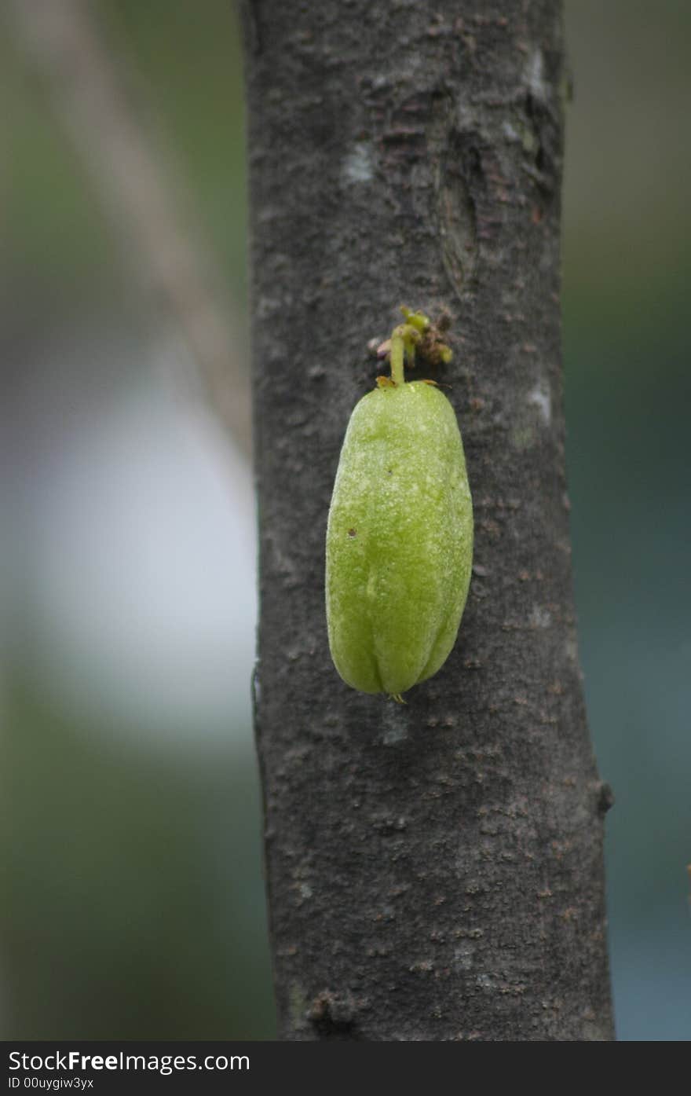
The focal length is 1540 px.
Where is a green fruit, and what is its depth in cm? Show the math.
Location: (399, 538)
Edges: (389, 693), (402, 328)
Apparent size = √((402 - 389)² + (693 - 328)²) = 365 px
Real size ≈ 6.4 cm
Depth = focal length × real size / apparent size = 1540 × 6.4 / 365 = 27.0 cm
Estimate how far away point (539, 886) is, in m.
0.290
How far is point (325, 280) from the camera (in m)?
0.308
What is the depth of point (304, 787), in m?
0.298
